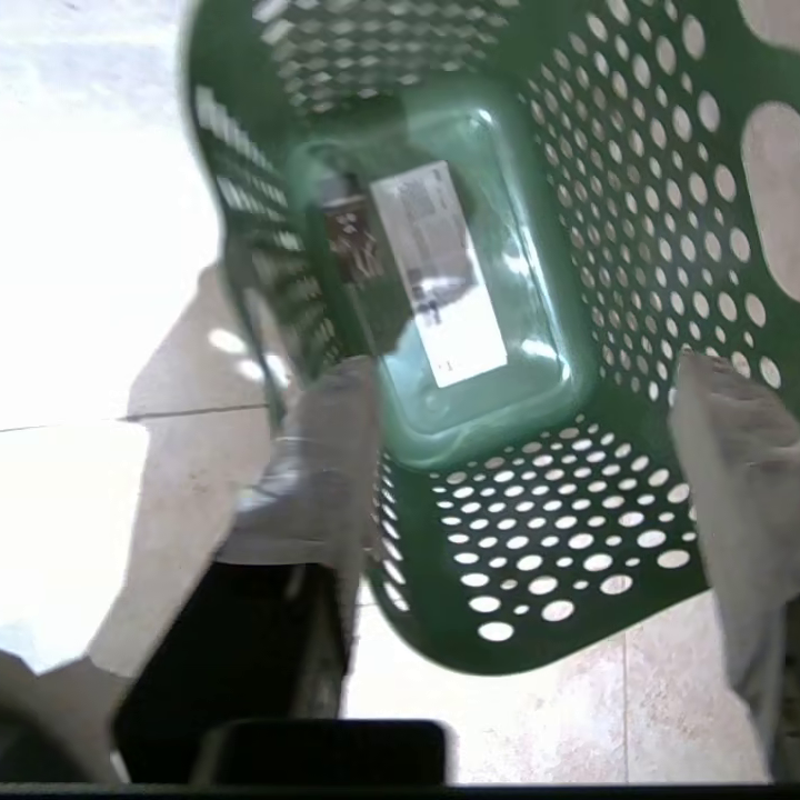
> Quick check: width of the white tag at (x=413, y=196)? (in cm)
7.2 centimeters
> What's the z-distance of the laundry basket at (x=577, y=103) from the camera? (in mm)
550 millimeters
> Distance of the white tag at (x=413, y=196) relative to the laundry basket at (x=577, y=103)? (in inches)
7.4 inches
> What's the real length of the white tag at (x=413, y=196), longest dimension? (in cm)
20.3 centimeters
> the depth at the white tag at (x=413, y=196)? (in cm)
67.8 centimeters
